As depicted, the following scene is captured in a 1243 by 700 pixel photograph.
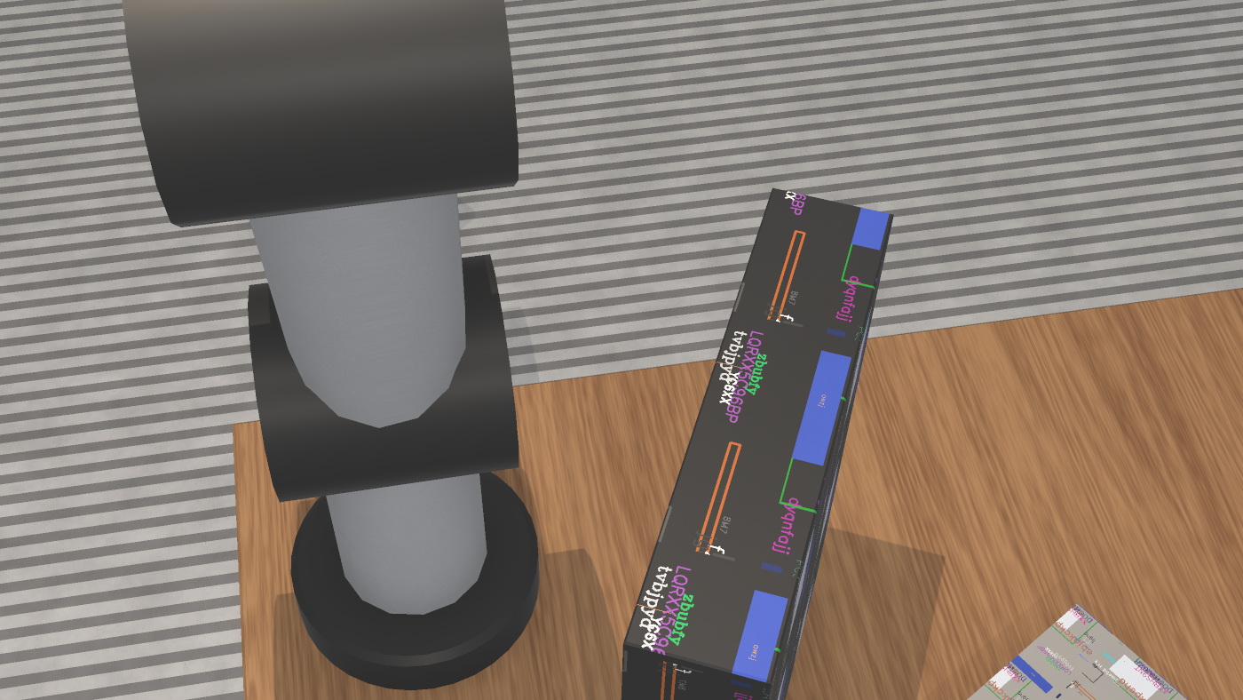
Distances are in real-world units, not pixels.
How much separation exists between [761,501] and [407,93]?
20.4cm

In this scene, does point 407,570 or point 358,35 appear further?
point 407,570

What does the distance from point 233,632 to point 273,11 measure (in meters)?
1.319

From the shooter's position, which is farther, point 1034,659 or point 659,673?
point 1034,659

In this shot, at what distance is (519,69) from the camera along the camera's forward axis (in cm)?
223.3

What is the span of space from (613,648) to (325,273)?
369 millimetres

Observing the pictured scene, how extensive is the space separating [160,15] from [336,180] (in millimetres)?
71

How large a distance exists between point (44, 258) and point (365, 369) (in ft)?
4.878

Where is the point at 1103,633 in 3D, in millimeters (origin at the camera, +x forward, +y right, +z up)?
(872, 256, -151)

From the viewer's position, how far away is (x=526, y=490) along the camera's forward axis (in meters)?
0.949

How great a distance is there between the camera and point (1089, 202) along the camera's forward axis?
209.5 centimetres

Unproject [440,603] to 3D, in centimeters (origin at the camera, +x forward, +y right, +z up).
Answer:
(85.8, -9.5, -13.3)

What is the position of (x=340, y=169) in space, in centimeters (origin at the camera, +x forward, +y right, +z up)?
(50.1, -8.6, 5.5)

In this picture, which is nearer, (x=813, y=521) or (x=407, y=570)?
(x=813, y=521)

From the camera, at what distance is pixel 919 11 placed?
7.611 feet

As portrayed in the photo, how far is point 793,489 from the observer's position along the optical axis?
598mm

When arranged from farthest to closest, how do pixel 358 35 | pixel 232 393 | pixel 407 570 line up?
pixel 232 393 > pixel 407 570 > pixel 358 35

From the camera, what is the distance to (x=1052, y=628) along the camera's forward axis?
2.865 ft

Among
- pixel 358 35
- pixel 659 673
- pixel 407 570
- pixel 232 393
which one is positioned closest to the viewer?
pixel 358 35

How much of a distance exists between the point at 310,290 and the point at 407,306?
1.52 inches

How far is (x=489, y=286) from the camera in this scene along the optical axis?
0.729 m

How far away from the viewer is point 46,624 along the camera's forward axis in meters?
1.704

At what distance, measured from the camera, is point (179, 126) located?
0.481 m
